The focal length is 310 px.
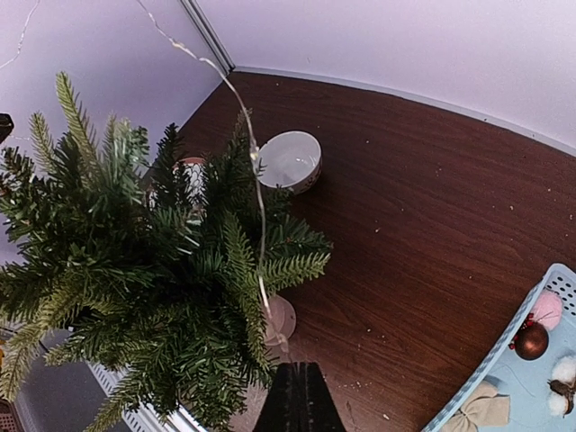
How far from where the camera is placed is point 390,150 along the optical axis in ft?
1.693

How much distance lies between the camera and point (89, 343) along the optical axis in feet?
0.606

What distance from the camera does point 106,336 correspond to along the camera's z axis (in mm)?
194

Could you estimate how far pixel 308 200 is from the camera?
0.523m

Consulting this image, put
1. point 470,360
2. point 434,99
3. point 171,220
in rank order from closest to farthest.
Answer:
point 171,220 < point 470,360 < point 434,99

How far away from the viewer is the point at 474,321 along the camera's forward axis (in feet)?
1.129

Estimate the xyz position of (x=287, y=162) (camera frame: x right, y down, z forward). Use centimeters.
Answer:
(-0.9, -9.4, 55.3)

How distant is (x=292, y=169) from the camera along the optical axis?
550mm

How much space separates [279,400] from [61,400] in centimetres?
79.2

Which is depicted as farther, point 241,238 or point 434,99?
point 434,99

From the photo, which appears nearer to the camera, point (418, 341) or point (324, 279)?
point (418, 341)

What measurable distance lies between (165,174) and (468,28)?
0.494 metres

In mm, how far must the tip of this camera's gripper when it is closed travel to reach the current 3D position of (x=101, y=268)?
104

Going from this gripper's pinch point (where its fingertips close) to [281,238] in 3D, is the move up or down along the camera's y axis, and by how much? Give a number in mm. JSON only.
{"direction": "up", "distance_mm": 36}

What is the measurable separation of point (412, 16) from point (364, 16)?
3.87 inches

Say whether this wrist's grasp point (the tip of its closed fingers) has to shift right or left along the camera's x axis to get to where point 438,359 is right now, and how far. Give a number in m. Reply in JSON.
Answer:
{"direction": "right", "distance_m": 0.191}

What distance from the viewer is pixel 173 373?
0.717ft

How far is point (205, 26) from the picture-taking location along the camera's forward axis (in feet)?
2.386

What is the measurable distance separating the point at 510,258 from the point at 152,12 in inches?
36.14

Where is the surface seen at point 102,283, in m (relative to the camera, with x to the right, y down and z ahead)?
(-0.100, 0.037, 0.137)

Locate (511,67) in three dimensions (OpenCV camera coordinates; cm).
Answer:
(36.7, -24.4, 37.9)

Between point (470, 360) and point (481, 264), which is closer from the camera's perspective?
point (470, 360)

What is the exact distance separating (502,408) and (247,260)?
14.67 inches

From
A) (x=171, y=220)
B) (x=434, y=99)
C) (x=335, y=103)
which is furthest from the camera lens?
(x=335, y=103)

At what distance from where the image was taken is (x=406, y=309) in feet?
1.270

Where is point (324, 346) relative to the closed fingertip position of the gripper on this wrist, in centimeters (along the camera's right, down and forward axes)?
(4.3, 13.2, 30.8)

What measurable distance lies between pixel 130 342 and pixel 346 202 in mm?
380
